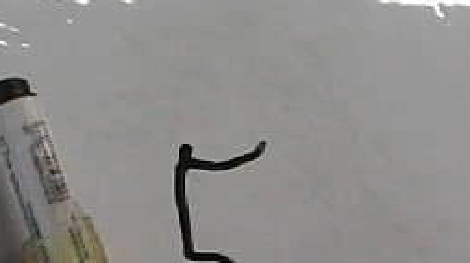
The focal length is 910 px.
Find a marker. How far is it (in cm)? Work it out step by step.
Position in the image: (52, 232)
Opposite edges: (19, 243), (90, 216)
Apparent size = √((90 − 19)² + (243 − 216)²) = 76 px
True size ≈ 2.3 cm
Depth = focal length × true size / apparent size = 910 × 2.3 / 76 = 27.5 cm
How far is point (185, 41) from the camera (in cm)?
34.1
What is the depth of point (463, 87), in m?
0.412
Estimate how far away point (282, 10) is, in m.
0.369
